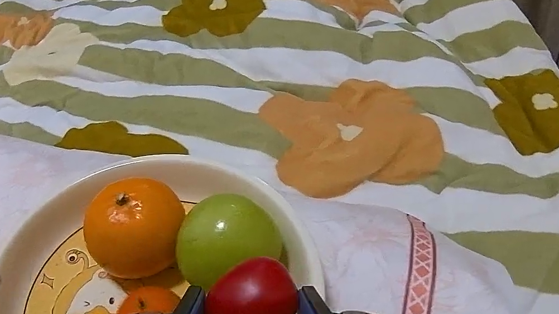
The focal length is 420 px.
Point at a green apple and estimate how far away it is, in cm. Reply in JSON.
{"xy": [225, 230], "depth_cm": 20.6}
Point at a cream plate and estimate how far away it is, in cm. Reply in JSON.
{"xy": [48, 273], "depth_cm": 25.2}
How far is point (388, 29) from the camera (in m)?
0.701
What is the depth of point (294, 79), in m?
0.684
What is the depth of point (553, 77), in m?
0.619
